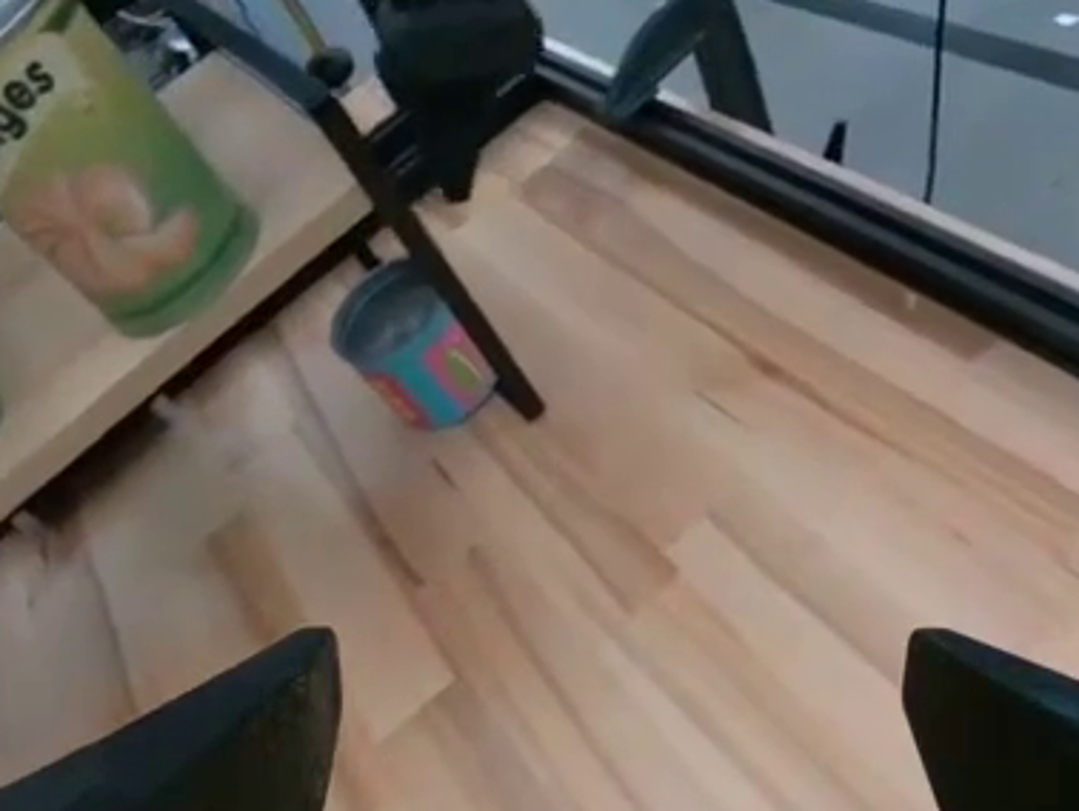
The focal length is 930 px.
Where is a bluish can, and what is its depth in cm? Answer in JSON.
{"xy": [401, 341], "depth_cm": 42.6}
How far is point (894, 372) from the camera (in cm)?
37.5
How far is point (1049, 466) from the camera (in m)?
0.33
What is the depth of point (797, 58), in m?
1.92
